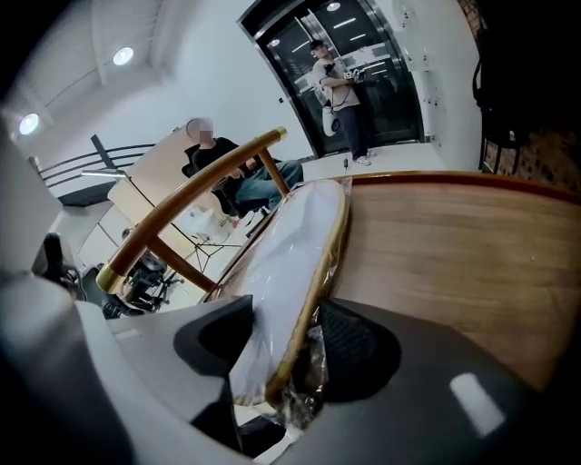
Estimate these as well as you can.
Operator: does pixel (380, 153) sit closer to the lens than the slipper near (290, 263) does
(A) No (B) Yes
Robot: A
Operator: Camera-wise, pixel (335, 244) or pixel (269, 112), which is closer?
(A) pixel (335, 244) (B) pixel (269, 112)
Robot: A
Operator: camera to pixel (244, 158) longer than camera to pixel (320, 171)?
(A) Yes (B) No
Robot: B
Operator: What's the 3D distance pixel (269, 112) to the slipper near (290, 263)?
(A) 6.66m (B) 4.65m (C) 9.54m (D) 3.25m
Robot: D
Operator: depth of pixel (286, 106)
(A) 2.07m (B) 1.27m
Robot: A
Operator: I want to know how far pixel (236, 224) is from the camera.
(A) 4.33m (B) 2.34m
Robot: B
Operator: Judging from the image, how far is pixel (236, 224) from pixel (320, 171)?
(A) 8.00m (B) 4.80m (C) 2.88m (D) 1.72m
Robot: D
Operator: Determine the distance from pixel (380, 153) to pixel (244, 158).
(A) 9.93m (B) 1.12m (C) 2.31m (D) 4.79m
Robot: C
